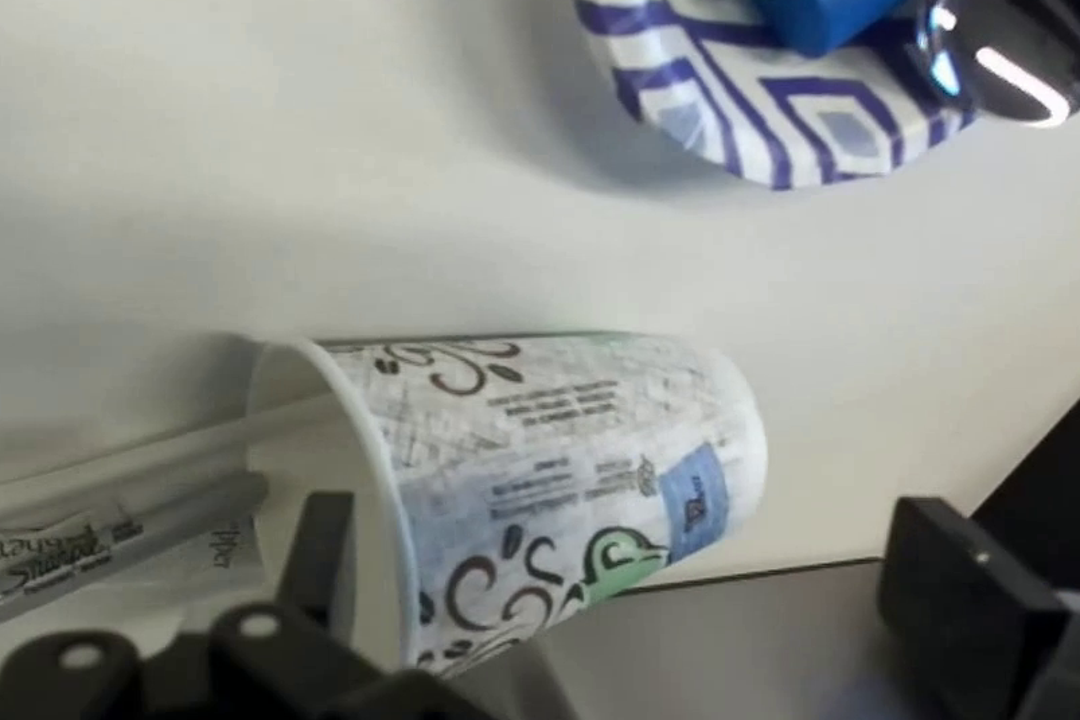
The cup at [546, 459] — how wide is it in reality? It measures about 72 millimeters.
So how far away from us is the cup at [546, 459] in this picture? 215 millimeters from the camera.
